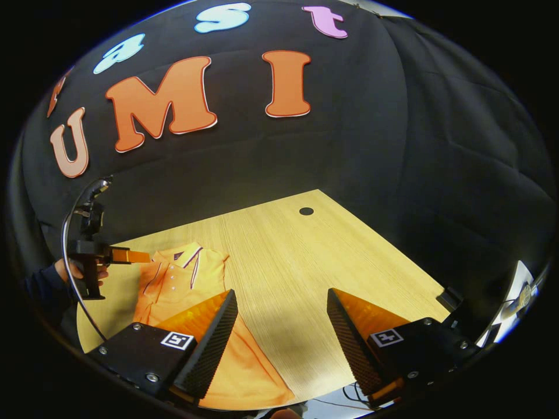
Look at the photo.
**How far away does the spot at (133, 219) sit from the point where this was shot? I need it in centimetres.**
56.9

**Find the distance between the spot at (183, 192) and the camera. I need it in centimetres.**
59.4

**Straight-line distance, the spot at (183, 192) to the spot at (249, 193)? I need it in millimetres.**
246

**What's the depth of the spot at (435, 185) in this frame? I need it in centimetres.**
49.3

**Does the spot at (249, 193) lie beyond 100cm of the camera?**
nope

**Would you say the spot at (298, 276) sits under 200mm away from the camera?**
nope

